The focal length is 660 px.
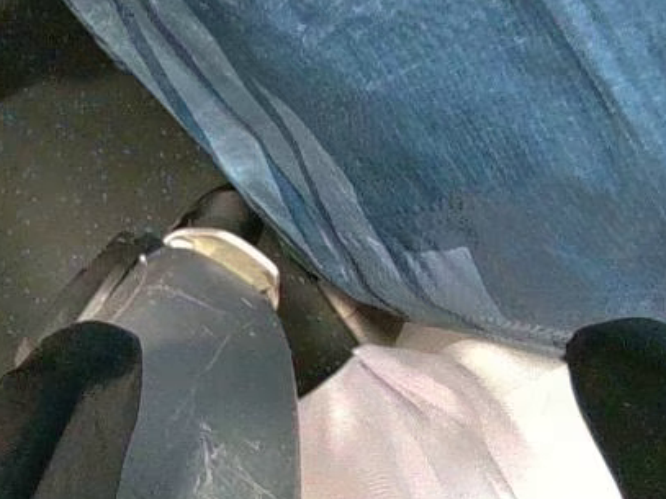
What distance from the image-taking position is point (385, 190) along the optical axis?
19.7cm

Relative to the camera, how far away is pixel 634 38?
107mm

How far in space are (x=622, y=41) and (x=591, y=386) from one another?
2.09 inches

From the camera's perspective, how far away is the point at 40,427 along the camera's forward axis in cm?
6.3

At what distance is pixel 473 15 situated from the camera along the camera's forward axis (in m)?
0.125

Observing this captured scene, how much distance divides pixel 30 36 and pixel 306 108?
1.430ft

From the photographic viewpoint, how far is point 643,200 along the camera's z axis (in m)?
0.130

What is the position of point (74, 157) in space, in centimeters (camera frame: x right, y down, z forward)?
(-22.5, -8.0, 56.0)

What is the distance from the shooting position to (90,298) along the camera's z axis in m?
0.215

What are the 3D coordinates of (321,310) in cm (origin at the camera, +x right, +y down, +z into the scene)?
(-1.2, 5.8, 63.3)

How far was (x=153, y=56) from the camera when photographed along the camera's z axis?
288 mm

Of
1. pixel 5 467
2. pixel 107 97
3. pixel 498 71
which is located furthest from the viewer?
pixel 107 97

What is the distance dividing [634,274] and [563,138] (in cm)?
3.9

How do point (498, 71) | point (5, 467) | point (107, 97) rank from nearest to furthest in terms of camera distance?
point (5, 467) → point (498, 71) → point (107, 97)

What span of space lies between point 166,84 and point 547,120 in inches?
8.22

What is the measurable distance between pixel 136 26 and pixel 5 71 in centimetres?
33.5

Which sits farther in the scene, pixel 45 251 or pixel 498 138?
pixel 45 251

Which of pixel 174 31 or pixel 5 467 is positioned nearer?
pixel 5 467

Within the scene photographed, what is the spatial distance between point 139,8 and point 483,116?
157 mm

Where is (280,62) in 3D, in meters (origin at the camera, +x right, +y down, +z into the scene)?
(-0.015, -0.051, 0.184)

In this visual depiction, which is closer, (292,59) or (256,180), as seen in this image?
(292,59)

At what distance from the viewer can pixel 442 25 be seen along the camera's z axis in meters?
0.131

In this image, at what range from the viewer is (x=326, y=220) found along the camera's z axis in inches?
10.27
